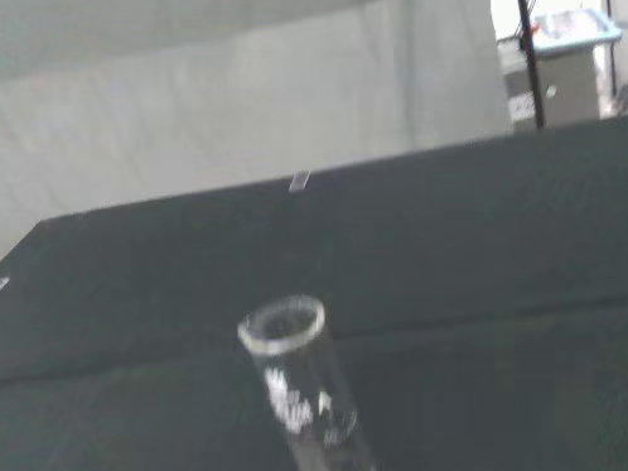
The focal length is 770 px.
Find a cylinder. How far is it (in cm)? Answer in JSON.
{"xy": [315, 423], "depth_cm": 25.7}
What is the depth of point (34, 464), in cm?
54.7
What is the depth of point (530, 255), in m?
0.617
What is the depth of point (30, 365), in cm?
66.5
